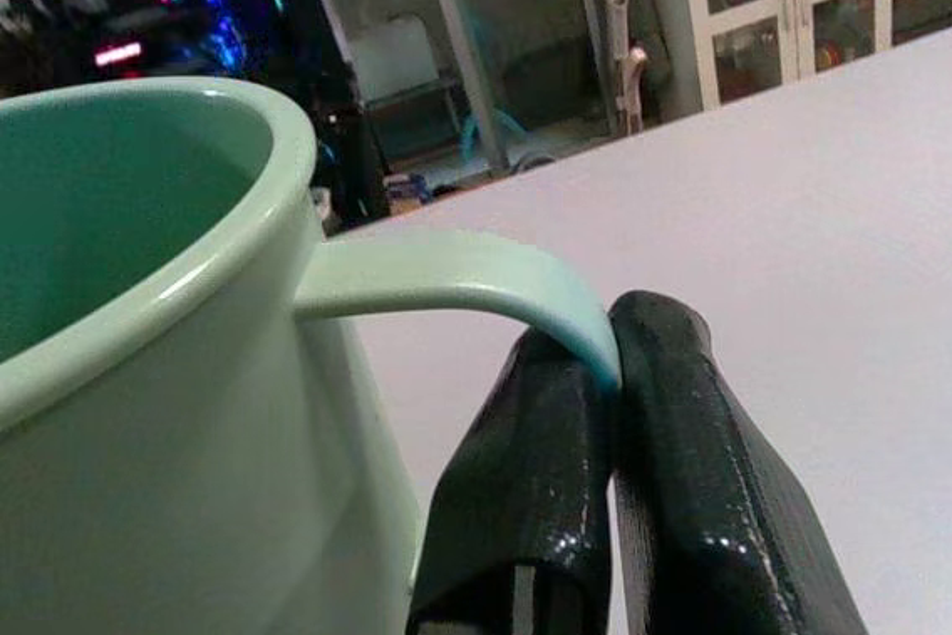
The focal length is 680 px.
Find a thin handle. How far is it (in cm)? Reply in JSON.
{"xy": [451, 287], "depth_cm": 7.7}
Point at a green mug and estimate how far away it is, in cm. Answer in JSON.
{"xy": [151, 371], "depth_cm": 6.5}
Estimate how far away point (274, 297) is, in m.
0.078
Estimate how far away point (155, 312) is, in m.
0.064
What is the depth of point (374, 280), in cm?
8.1
